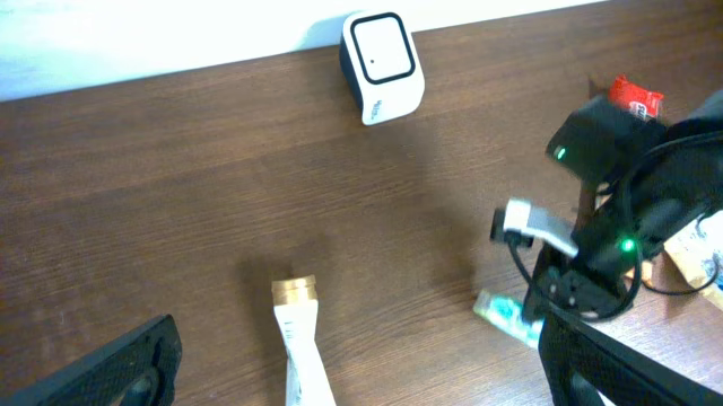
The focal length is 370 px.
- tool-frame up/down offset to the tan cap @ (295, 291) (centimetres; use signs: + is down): 18.2
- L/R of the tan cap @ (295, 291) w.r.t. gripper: left
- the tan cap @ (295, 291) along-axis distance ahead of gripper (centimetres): 23.7
